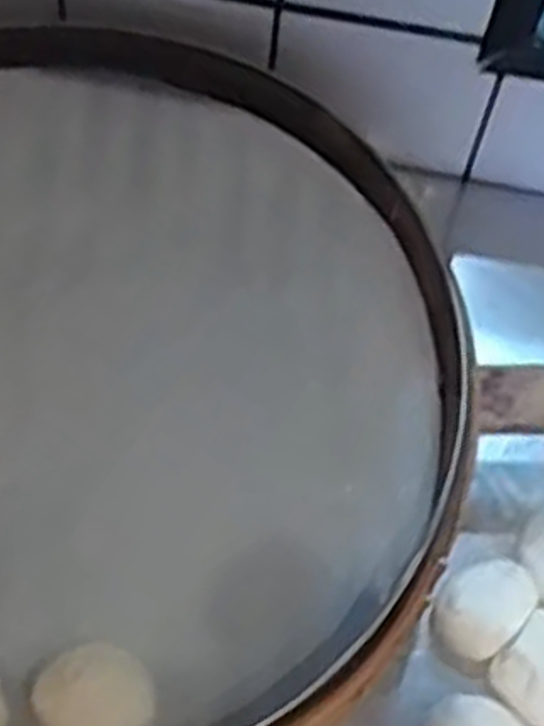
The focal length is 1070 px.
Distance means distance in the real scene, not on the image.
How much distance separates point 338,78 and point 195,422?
290 mm

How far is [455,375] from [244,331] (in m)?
0.130

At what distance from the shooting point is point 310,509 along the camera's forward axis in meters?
0.594

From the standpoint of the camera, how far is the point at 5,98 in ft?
2.445

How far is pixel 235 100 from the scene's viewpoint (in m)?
0.747

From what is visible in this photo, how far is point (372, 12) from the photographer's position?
737mm

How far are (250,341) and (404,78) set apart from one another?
0.782 ft

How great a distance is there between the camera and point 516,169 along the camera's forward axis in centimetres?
81.5

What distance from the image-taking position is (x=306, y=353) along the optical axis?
0.652 metres

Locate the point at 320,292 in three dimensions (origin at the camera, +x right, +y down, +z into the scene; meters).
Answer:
(0.028, -0.041, 0.674)

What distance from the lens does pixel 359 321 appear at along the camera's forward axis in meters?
0.660

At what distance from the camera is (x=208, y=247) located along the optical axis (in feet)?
2.265

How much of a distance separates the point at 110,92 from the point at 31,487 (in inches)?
11.71

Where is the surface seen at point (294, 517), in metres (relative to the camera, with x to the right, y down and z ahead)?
(0.012, 0.087, 0.592)

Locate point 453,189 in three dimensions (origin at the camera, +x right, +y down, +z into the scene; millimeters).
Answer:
(131, -124, 828)

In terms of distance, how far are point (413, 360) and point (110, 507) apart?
0.196 m

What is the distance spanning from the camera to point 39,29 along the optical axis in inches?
30.17
